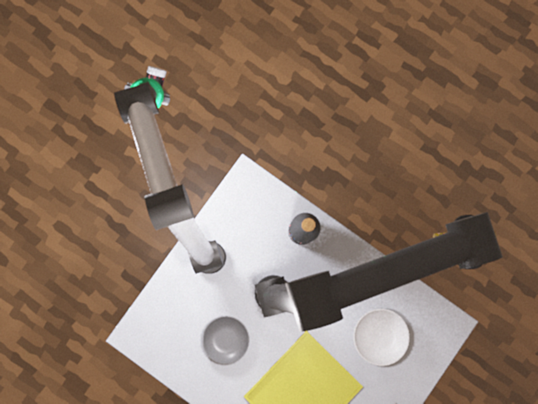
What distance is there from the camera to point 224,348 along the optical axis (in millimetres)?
1703

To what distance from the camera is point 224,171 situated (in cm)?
261.2

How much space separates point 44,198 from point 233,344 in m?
1.291

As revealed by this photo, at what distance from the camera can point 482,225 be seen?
1.094 meters

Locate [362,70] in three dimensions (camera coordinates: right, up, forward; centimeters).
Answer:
(39.9, 56.0, 265.5)

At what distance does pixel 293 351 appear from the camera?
1.704 m

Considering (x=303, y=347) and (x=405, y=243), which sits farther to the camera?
(x=405, y=243)

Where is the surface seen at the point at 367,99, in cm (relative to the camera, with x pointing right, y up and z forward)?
(41.8, 43.3, 264.3)

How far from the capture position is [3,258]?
8.444ft

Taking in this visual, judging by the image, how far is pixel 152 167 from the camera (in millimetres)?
1219

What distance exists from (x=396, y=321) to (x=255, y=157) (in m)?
1.125

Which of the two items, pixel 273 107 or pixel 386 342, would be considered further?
pixel 273 107

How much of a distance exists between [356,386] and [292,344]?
0.205 meters

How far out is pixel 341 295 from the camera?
104.2cm

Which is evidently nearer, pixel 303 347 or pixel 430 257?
pixel 430 257

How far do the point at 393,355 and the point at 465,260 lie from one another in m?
0.661

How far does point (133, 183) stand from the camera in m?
2.606

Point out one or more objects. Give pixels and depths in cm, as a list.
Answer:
- tray (304, 378): 169.7 cm
